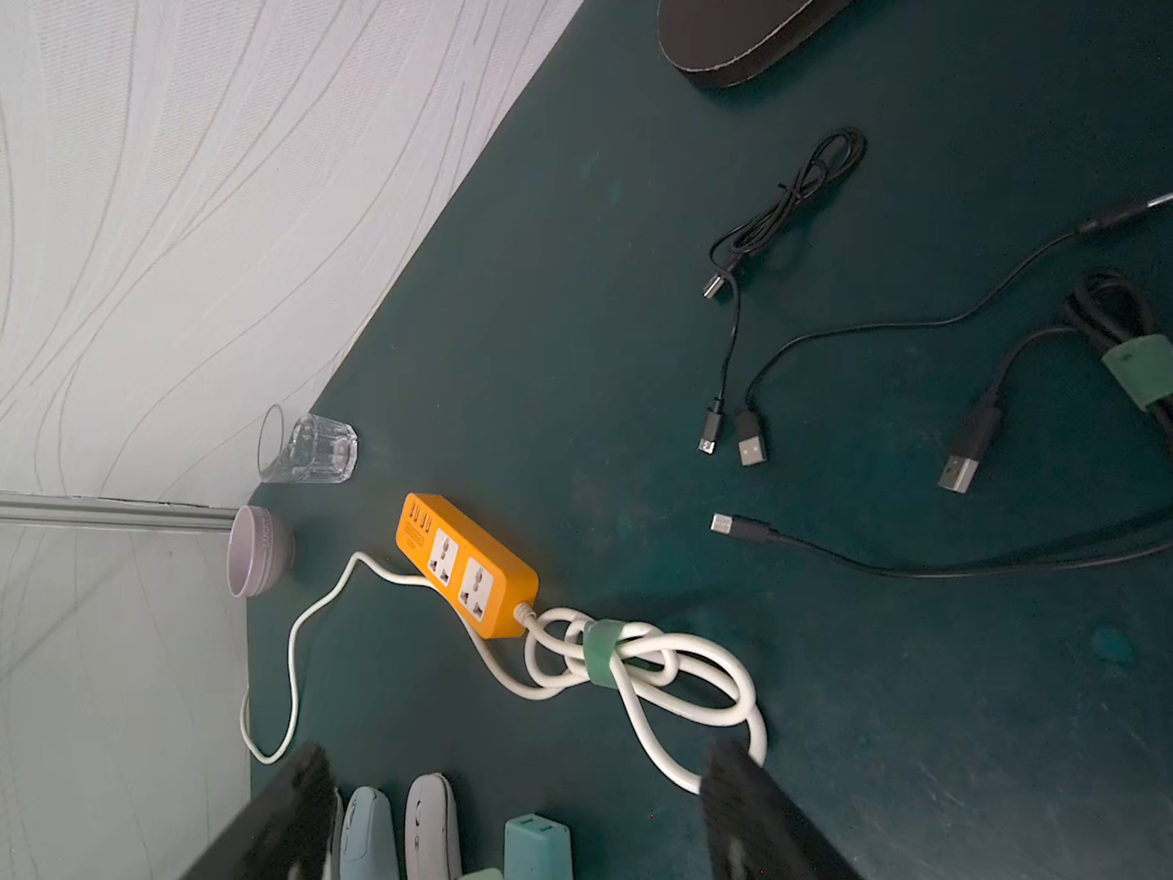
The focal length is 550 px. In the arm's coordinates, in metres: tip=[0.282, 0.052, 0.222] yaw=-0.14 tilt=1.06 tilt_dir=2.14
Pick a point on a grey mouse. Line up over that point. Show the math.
Grey mouse: pixel (434, 834)
Spot straight below the gripper: (899, 687)
Error right in the picture ≈ -0.323 m
Error up in the picture ≈ -0.128 m
Picture right, in the arm's axes = (cos(yaw), sin(yaw)) = (cos(-0.14), sin(-0.14)) = (0.990, -0.140)
Picture up, in the arm's axes = (-sin(yaw), cos(yaw)) = (0.140, 0.990)
Move = error right × picture right + error up × picture up = -0.323 × (0.990, -0.140) + (-0.128) × (0.140, 0.990) = (-0.338, -0.081) m
Goal = tip + move = (0.282, 0.052) + (-0.338, -0.081) = (-0.056, -0.029) m
Length of the move = √((-0.338)² + (-0.081)²) = 0.348 m
Already lined up (within 0.02 m)? 0.348 ≥ 0.02, so no
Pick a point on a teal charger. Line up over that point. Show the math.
Teal charger: pixel (537, 859)
Spot straight below the gripper: (899, 687)
Error right in the picture ≈ -0.199 m
Error up in the picture ≈ -0.109 m
Picture right, in the arm's axes = (cos(yaw), sin(yaw)) = (cos(-0.14), sin(-0.14)) = (0.990, -0.140)
Picture up, in the arm's axes = (-sin(yaw), cos(yaw)) = (0.140, 0.990)
Move = error right × picture right + error up × picture up = -0.199 × (0.990, -0.140) + (-0.109) × (0.140, 0.990) = (-0.212, -0.080) m
Goal = tip + move = (0.282, 0.052) + (-0.212, -0.080) = (0.070, -0.028) m
Length of the move = √((-0.212)² + (-0.080)²) = 0.227 m
Already lined up (within 0.02 m)? 0.227 ≥ 0.02, so no
